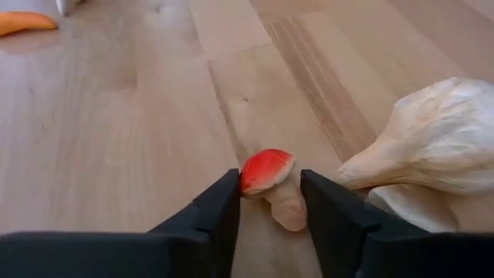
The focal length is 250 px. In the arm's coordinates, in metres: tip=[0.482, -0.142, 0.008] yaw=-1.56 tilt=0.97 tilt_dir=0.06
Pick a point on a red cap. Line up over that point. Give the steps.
Red cap: pixel (268, 173)
Going straight down, the gripper lands at: (272, 185)
Gap right in the picture ≈ -0.001 m
Gap up in the picture ≈ 0.001 m
Picture right, in the arm's axes = (cos(yaw), sin(yaw)) = (cos(-1.56), sin(-1.56)) = (0.011, -1.000)
Picture up, in the arm's axes = (-sin(yaw), cos(yaw)) = (1.000, 0.011)
Move = gap right × picture right + gap up × picture up = -0.001 × (0.011, -1.000) + 0.001 × (1.000, 0.011) = (0.001, 0.001) m
Target = tip + move = (0.482, -0.142) + (0.001, 0.001) = (0.483, -0.141) m
Length of the move = √(0.001² + 0.001²) = 0.001 m
Lined up already (within 0.02 m)? 0.001 < 0.02, so yes
